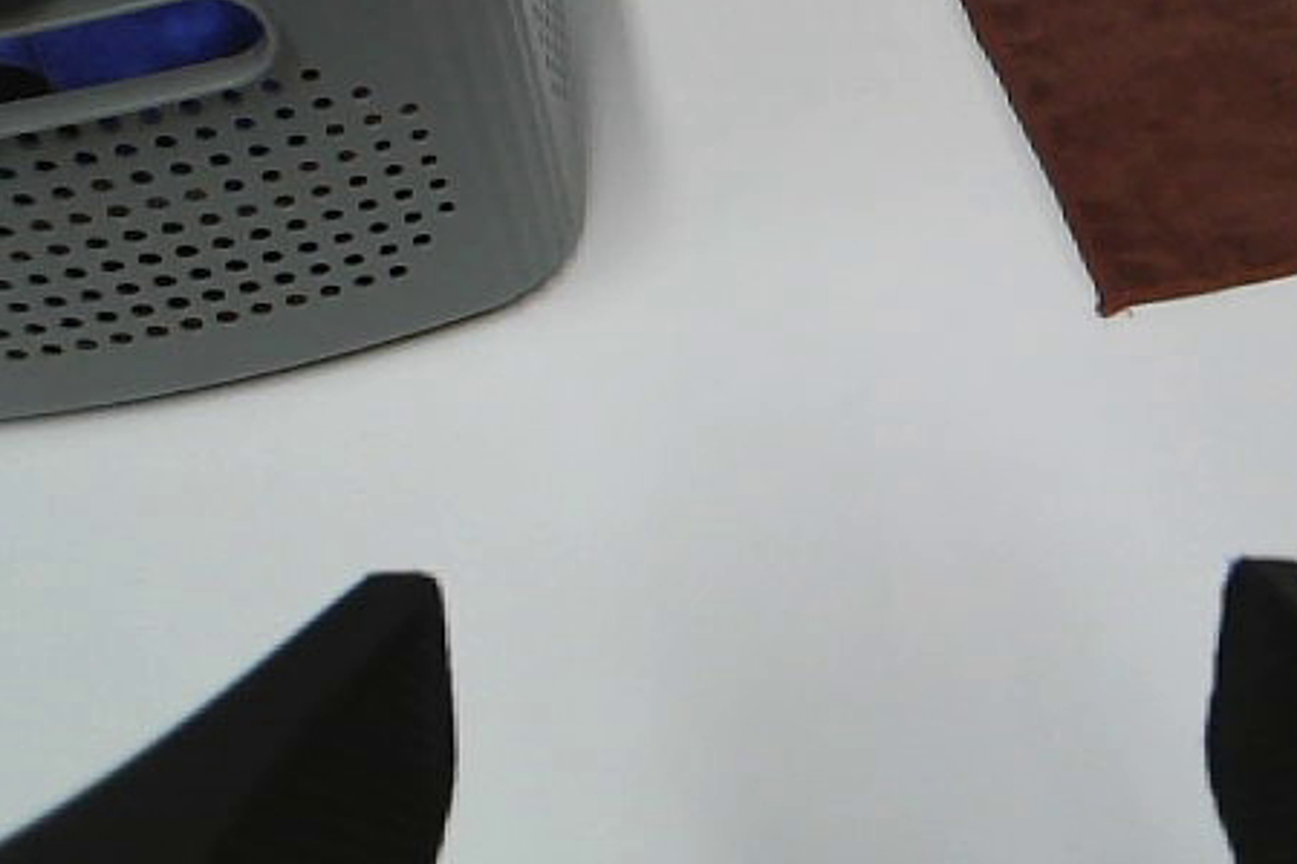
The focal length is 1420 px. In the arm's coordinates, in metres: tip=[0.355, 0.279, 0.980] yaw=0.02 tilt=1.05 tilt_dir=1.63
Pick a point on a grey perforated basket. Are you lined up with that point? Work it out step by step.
Grey perforated basket: pixel (339, 189)
Going straight down, the gripper lands: below the image
Gap right in the image ~ -0.147 m
Gap up in the image ~ 0.231 m
Image right, in the arm's axes = (cos(yaw), sin(yaw)) = (cos(0.02), sin(0.02)) = (1.000, 0.020)
Image up, in the arm's axes = (-sin(yaw), cos(yaw)) = (-0.020, 1.000)
Move = gap right * image right + gap up * image up = -0.147 * (1.000, 0.020) + 0.231 * (-0.020, 1.000) = (-0.152, 0.228) m
Target = tip + move = (0.355, 0.279) + (-0.152, 0.228) = (0.203, 0.507) m
Length of the move = sqrt((-0.152)**2 + 0.228**2) = 0.274 m
Lined up (within 0.02 m)? 0.274 >= 0.02, so no
